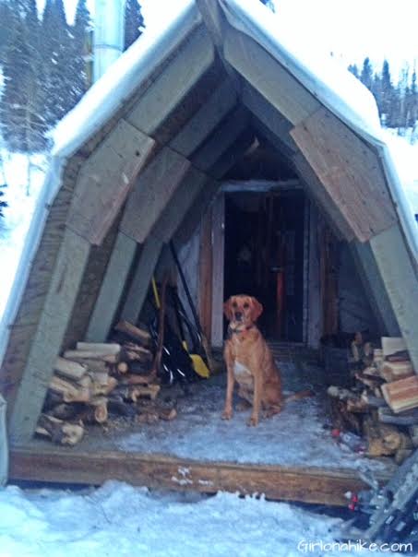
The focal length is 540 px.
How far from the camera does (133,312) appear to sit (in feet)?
18.1

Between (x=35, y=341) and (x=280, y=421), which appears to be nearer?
(x=35, y=341)

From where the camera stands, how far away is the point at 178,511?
129 inches

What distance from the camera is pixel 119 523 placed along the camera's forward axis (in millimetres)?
3109

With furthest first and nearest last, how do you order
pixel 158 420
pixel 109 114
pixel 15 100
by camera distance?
pixel 15 100, pixel 158 420, pixel 109 114

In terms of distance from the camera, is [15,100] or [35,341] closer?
[35,341]

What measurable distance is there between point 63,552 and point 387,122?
94.7 feet

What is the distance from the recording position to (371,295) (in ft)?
15.0

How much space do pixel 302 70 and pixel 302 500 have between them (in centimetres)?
262

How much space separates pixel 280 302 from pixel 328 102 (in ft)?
19.8

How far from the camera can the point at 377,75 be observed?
29516 mm

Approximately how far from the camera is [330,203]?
15.2 feet

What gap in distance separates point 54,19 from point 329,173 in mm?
31743

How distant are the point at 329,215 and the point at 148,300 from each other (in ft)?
7.63

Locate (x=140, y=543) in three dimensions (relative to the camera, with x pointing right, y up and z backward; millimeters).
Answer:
(-361, -1401, -2871)

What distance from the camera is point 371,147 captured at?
3287 mm

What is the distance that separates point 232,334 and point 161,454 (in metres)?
1.44

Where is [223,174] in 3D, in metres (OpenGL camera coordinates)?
(0.20, 1.38, -7.21)

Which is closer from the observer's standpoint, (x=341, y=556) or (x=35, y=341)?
(x=341, y=556)

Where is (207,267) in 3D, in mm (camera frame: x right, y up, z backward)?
(-26, 150, -7672)

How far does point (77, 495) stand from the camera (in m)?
3.55

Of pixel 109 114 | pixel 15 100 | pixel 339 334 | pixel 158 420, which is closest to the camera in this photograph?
pixel 109 114

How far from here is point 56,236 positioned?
368cm
